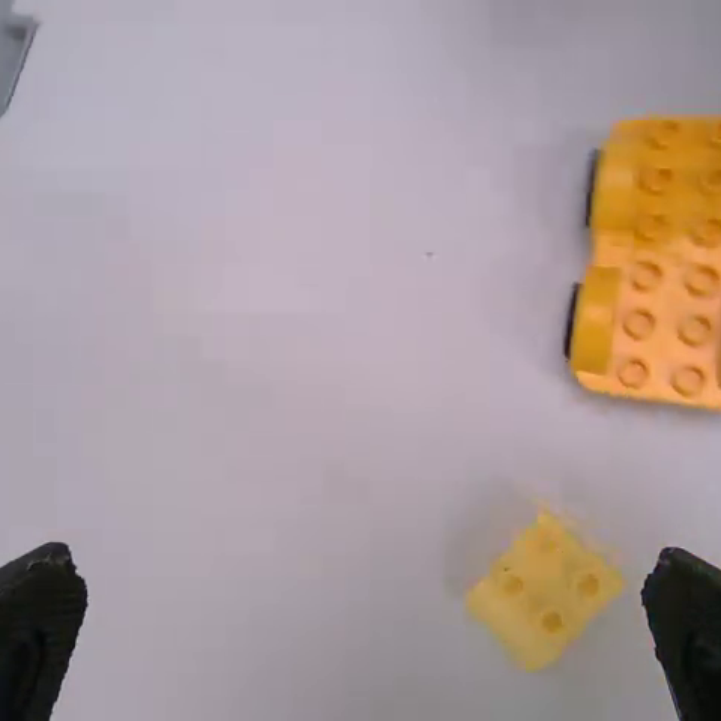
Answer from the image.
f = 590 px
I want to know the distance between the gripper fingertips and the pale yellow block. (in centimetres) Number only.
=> 11.5
